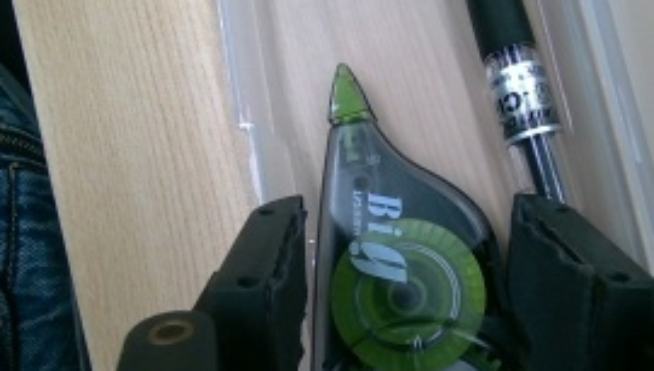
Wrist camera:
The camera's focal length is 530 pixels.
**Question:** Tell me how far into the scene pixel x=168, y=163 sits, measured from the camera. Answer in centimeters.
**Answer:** Depth: 13.7 centimeters.

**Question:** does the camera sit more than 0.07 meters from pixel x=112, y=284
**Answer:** yes

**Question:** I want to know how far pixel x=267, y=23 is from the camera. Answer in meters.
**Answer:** It's about 0.136 meters away.

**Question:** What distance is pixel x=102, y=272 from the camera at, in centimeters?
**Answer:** Maybe 13.7 centimeters.

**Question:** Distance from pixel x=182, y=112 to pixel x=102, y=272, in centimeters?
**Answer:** Estimated: 4.5 centimeters.

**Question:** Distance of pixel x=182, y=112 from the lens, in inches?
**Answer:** 5.4 inches from the camera.

